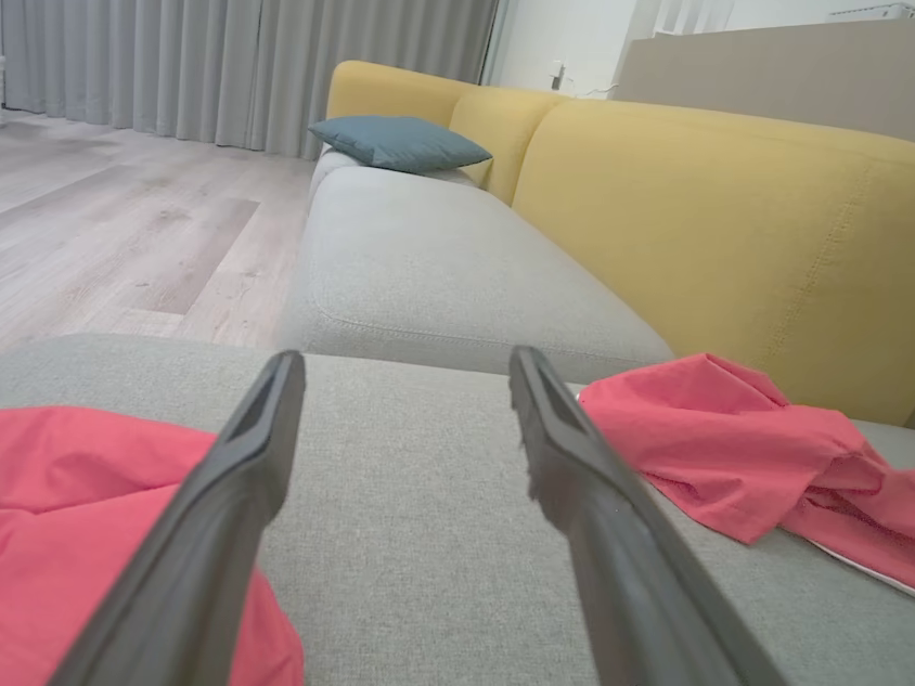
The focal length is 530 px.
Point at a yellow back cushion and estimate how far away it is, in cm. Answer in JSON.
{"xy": [796, 240], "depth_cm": 64.9}
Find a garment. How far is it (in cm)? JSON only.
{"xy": [762, 465], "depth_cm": 35.3}
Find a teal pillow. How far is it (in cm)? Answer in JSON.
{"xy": [410, 145], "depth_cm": 169.7}
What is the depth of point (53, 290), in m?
1.250
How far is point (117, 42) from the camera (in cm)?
318.4
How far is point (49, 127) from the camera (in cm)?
296.7
